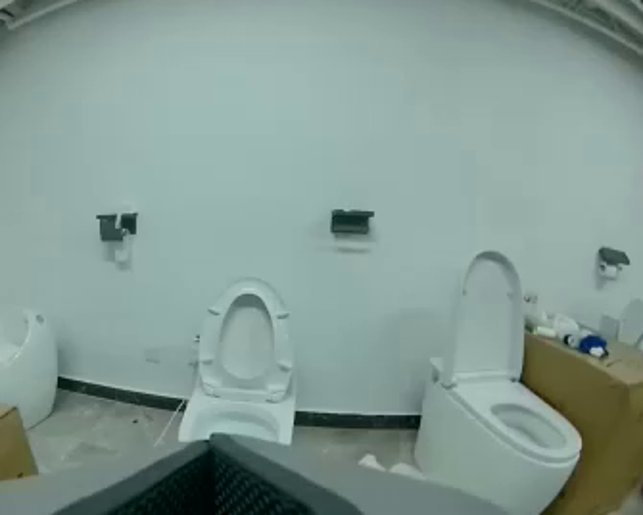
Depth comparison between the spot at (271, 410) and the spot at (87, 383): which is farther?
The spot at (87, 383) is deeper.

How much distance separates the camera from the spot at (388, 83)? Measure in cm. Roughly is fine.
The spot at (388, 83) sits about 136 centimetres away.

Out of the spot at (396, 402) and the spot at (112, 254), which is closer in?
Should be the spot at (112, 254).

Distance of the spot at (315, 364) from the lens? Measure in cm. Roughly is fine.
141 centimetres or so.

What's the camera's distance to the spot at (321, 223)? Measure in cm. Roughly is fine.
Close to 136 centimetres.

